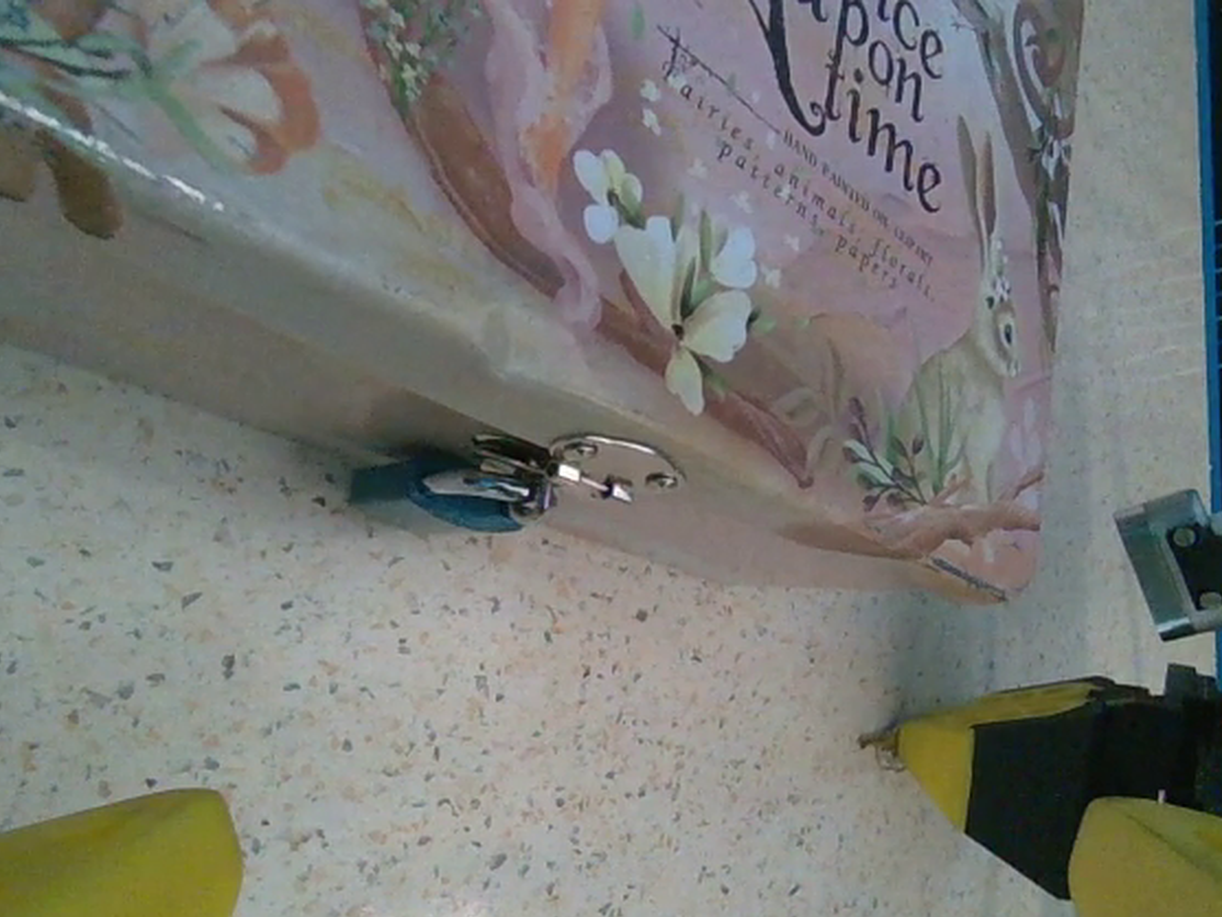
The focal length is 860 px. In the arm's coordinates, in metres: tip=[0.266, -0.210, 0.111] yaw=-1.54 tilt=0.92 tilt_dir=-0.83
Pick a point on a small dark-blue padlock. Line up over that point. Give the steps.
Small dark-blue padlock: pixel (477, 483)
Where the gripper would land: (291, 727)
Offset right in the image ≈ 0.011 m
Offset up in the image ≈ 0.045 m
Image right, in the arm's axes = (cos(yaw), sin(yaw)) = (cos(-1.54), sin(-1.54)) = (0.031, -1.000)
Image up, in the arm's axes = (-sin(yaw), cos(yaw)) = (1.000, 0.031)
Move = offset right · image right + offset up · image up = 0.011 · (0.031, -1.000) + 0.045 · (1.000, 0.031) = (0.045, -0.010) m
Target = tip + move = (0.266, -0.210) + (0.045, -0.010) = (0.311, -0.220) m
Distance to move = √(0.045² + (-0.010)²) = 0.046 m
Lined up before the move (within 0.02 m)? 0.046 ≥ 0.02, so no
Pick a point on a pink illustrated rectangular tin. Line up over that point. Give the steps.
Pink illustrated rectangular tin: pixel (817, 330)
Where the gripper would land: (291, 727)
Offset right in the image ≈ 0.051 m
Offset up in the image ≈ 0.070 m
Image right, in the arm's axes = (cos(yaw), sin(yaw)) = (cos(-1.54), sin(-1.54)) = (0.031, -1.000)
Image up, in the arm's axes = (-sin(yaw), cos(yaw)) = (1.000, 0.031)
Move = offset right · image right + offset up · image up = 0.051 · (0.031, -1.000) + 0.070 · (1.000, 0.031) = (0.072, -0.049) m
Target = tip + move = (0.266, -0.210) + (0.072, -0.049) = (0.338, -0.259) m
Distance to move = √(0.072² + (-0.049)²) = 0.087 m
Lined up before the move (within 0.02 m)? 0.087 ≥ 0.02, so no
